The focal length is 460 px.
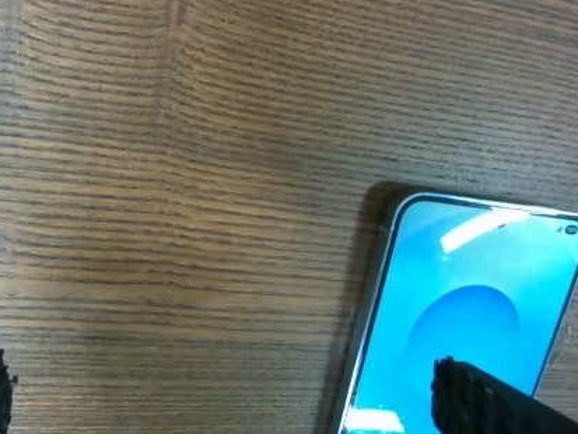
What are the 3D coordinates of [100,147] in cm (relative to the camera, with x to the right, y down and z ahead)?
(-4.8, -1.8, 11.0)

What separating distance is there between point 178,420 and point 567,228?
0.442ft

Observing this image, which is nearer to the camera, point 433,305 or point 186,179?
point 186,179

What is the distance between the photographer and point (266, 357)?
0.461 feet

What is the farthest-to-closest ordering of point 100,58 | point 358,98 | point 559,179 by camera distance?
point 559,179 > point 358,98 > point 100,58

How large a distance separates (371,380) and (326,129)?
8.0 centimetres

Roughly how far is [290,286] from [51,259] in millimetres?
68

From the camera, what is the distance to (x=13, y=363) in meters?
0.116

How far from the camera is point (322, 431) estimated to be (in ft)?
0.507

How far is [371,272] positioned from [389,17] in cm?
7.2

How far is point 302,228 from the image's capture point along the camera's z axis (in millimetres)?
134

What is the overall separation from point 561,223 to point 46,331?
0.156 meters

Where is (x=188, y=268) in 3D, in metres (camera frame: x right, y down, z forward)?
(-0.028, 0.014, 0.125)

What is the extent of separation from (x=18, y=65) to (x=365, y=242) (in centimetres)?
10.5

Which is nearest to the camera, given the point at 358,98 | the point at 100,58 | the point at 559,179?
the point at 100,58

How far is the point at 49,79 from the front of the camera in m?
0.103

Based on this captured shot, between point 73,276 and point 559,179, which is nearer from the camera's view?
point 73,276

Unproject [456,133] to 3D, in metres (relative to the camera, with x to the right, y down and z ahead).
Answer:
(0.049, -0.025, 0.142)

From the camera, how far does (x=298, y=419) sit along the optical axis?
0.150 metres

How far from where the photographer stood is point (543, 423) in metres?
0.072

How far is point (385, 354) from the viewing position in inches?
5.74

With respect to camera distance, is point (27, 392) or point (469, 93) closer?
point (27, 392)

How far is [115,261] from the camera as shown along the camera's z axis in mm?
118
